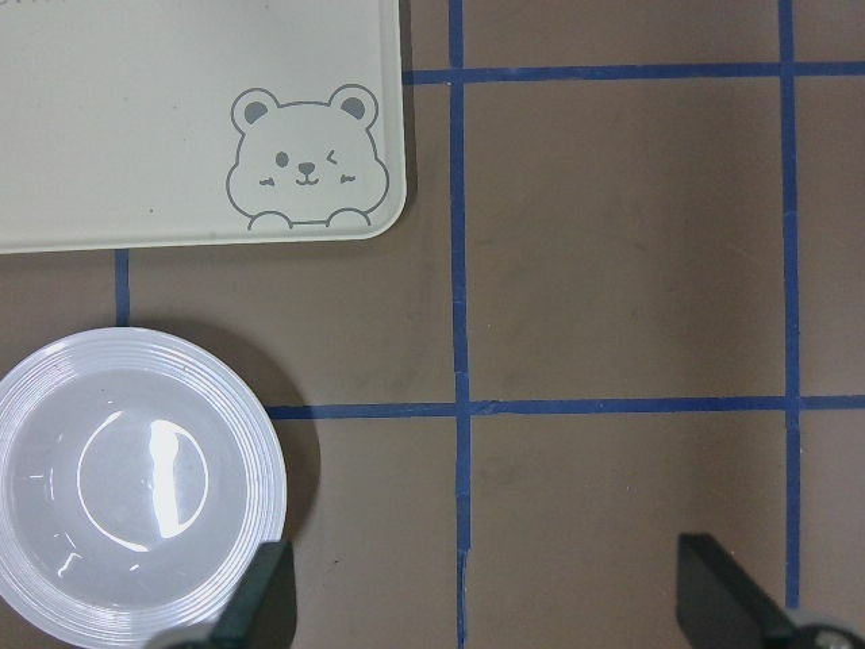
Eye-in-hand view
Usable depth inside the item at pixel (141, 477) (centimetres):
2.6
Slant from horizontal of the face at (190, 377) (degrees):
15
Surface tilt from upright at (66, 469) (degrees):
72
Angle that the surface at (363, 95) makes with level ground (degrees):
0
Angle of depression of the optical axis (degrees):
89
